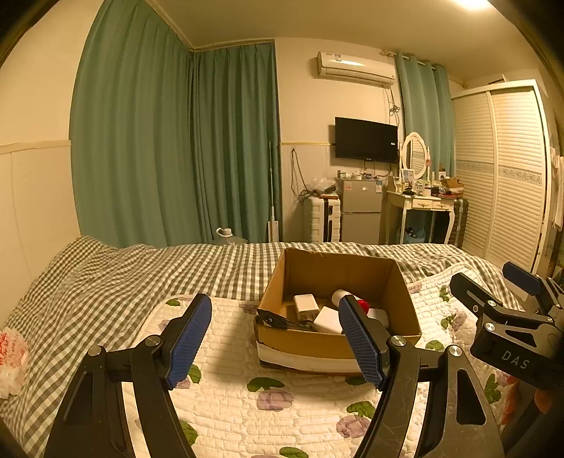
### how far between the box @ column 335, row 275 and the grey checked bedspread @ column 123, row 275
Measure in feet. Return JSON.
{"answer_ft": 1.7}

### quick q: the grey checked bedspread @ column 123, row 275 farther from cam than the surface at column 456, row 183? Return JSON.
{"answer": false}

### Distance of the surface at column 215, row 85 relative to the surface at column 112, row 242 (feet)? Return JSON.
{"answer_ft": 6.3}

